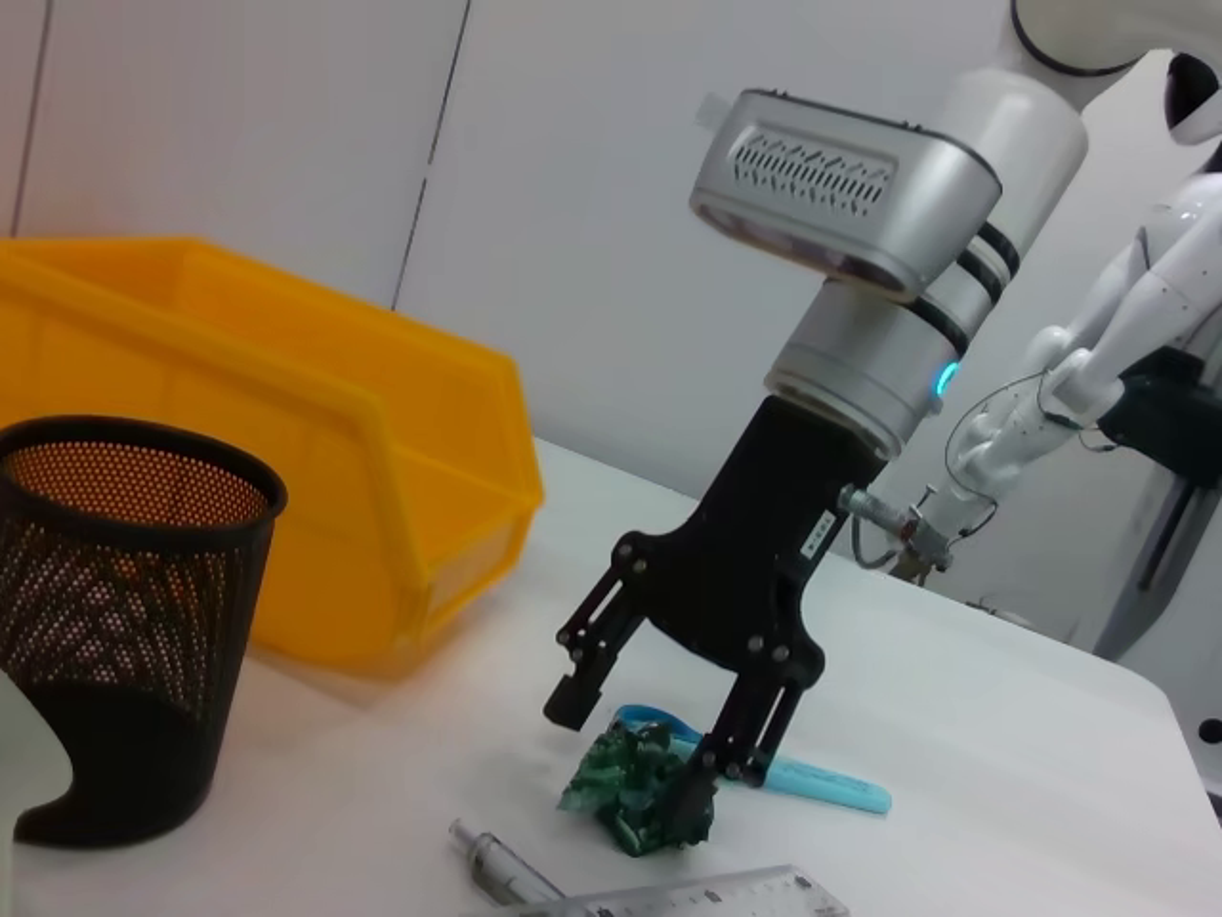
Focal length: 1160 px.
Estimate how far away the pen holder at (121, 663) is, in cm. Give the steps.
Physical span ≈ 12.6 cm
Opposite edges: (143, 423), (143, 837)
Apparent span = 837 − 423 = 414 px
Depth = focal length × physical span ÷ apparent span = 1160 × 12.6 ÷ 414 = 35.3 cm
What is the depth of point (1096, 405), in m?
1.648
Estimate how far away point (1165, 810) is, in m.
0.575
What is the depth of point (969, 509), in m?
1.793
